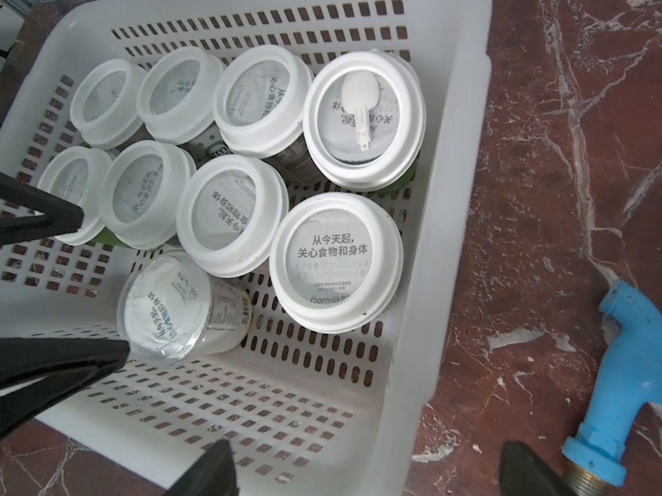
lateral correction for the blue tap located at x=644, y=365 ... right
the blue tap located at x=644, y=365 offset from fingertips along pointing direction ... 7.5 cm
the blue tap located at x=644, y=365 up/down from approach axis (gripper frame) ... 3.5 cm down
